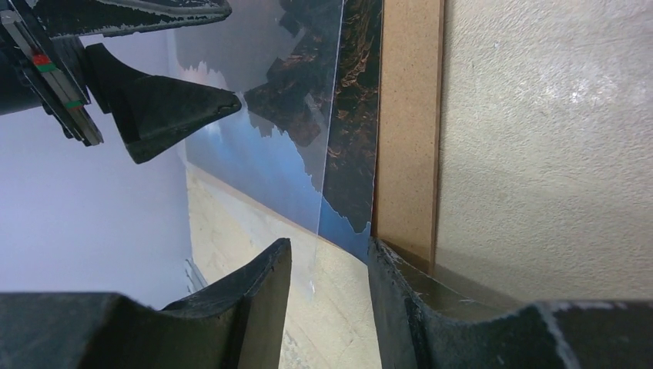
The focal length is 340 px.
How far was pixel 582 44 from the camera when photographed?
0.083 meters

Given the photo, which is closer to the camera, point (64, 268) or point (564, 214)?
point (564, 214)

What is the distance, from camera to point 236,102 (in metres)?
0.227

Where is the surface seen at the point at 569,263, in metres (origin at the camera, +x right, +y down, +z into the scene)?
(0.066, 0.021, 0.093)

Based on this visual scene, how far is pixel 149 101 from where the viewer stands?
0.216 meters

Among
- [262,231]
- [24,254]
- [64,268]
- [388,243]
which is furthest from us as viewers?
[64,268]

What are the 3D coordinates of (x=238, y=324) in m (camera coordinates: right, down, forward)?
(-0.018, 0.026, 0.064)

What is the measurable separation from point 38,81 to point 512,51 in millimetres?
196

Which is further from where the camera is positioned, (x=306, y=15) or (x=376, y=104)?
(x=306, y=15)

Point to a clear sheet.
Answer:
[261,154]

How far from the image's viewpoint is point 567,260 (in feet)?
0.305

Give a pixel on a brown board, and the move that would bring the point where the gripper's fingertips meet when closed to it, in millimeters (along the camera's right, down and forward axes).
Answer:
(408, 131), offset (30, -48, -22)

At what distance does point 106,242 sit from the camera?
0.415 meters

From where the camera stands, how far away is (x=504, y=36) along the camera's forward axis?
9.7 centimetres

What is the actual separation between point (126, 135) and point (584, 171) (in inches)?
9.12

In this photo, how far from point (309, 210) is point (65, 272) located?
38.1 centimetres

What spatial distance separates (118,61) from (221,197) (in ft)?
0.458

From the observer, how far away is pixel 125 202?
16.20 inches

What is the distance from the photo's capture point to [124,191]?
0.406m
